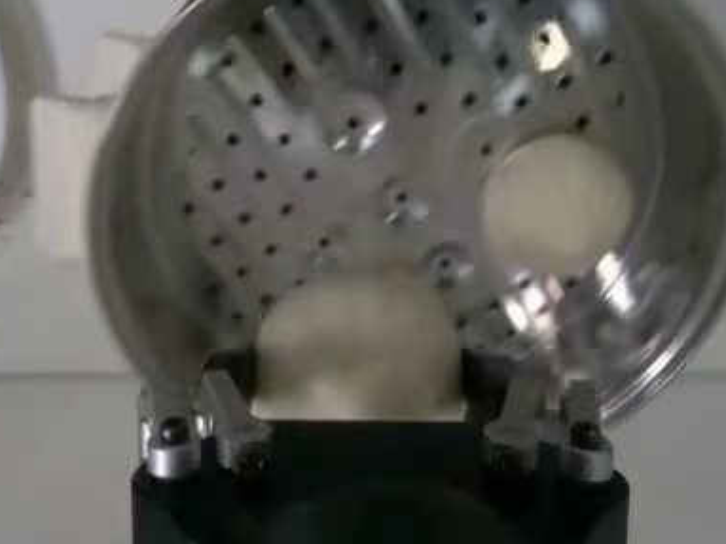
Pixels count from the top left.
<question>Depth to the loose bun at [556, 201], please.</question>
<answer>It's 312 mm away.</answer>
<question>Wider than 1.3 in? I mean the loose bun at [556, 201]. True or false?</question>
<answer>true</answer>
